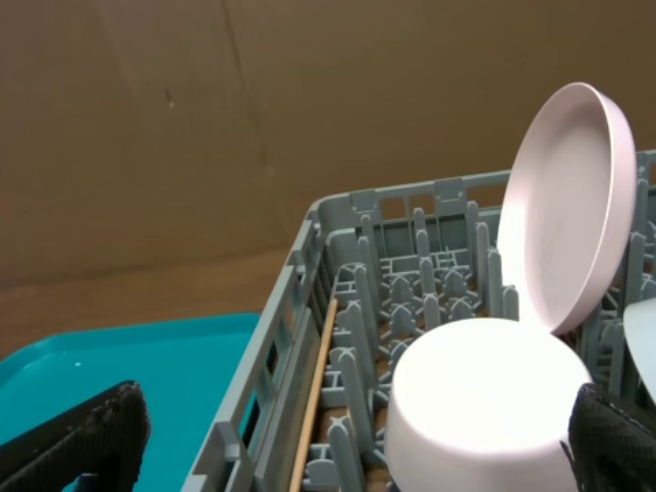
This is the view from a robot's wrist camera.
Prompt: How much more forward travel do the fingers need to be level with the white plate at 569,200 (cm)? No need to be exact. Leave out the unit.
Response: 24

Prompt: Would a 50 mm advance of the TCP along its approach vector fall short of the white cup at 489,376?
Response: Yes.

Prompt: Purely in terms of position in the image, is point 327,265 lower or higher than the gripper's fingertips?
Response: Higher.

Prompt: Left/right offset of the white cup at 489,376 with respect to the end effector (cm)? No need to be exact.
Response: right by 7

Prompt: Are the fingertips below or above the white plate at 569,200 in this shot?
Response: Below.

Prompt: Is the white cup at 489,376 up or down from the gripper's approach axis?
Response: down

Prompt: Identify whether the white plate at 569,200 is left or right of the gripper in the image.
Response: right

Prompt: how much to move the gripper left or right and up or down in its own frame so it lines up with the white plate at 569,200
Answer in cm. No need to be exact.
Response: right by 16; down by 4

